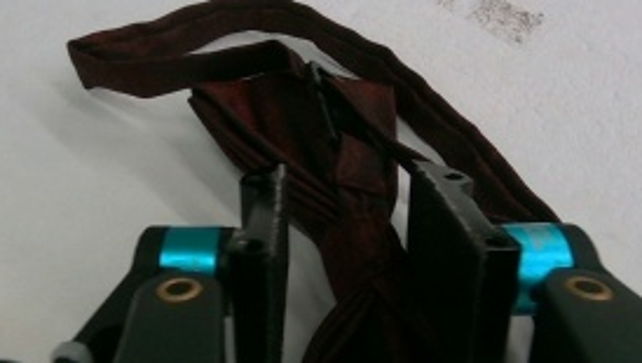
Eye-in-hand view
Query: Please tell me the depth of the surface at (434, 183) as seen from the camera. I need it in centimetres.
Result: 9
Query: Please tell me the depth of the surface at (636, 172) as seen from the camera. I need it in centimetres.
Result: 15
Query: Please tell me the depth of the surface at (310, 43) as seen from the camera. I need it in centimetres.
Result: 17
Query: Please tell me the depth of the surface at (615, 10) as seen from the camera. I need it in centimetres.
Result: 20
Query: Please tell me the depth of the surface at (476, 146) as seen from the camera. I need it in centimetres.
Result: 14
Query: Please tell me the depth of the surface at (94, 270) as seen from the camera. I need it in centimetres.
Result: 11
